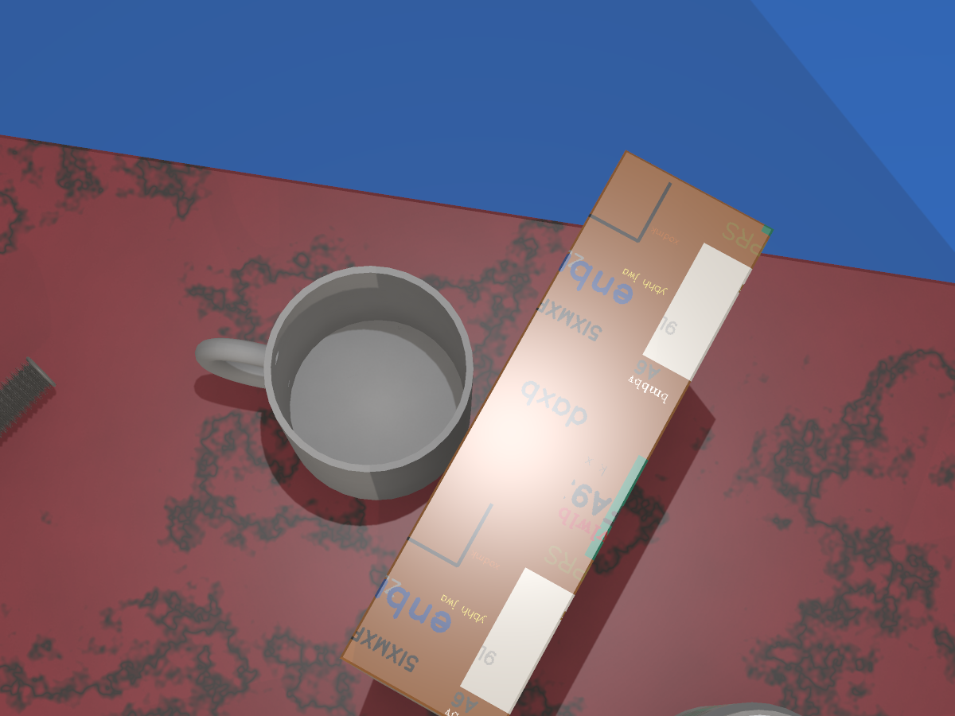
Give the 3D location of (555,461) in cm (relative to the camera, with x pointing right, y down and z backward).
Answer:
(2.6, 3.4, -67.6)

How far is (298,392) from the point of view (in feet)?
3.173

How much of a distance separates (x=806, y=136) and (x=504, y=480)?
106.6 cm

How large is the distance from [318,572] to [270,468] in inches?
2.16

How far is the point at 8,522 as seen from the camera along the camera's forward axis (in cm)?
95.8

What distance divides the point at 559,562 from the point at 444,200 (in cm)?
102.0

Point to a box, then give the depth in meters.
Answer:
(557, 445), 0.677 meters

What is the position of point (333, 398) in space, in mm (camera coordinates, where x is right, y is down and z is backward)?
(-69, 19, -967)

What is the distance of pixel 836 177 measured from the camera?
167.6cm

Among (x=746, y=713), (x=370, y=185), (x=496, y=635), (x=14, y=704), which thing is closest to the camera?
(x=496, y=635)

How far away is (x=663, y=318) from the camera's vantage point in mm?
685

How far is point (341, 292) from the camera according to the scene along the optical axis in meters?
0.901

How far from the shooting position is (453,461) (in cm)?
67.6

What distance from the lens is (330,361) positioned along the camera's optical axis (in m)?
0.970

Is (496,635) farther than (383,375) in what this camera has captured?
No

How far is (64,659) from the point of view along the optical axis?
94.7 cm

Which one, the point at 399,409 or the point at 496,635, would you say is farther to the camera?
the point at 399,409

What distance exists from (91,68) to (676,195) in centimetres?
108.2
